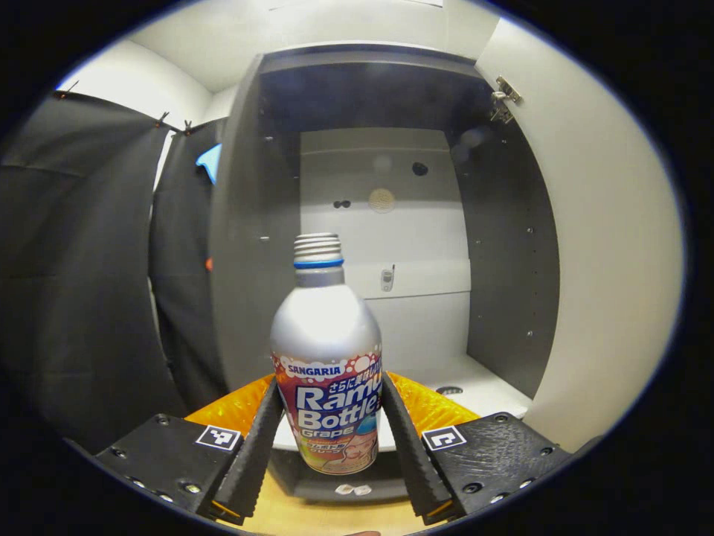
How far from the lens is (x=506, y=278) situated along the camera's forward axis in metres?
0.317

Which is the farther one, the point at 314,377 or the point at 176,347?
the point at 176,347

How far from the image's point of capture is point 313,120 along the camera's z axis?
0.397 metres

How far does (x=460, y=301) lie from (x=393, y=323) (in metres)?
0.146

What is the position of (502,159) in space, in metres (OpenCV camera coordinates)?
(0.224, -0.185, 0.276)

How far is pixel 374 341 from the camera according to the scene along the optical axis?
0.357 feet

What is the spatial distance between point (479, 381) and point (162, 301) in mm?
943

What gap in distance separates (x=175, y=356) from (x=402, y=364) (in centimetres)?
78.9

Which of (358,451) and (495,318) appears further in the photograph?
(495,318)

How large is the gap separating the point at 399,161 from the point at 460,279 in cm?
30.6

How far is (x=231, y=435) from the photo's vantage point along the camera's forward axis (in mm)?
63

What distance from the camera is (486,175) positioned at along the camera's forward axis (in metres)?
0.338

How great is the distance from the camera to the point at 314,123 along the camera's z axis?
1.360 ft

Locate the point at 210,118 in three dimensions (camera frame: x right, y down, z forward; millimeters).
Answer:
(-572, -695, 639)

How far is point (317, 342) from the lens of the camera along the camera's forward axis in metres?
0.097

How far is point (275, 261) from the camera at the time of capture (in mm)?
311

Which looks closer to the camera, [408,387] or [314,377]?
[314,377]
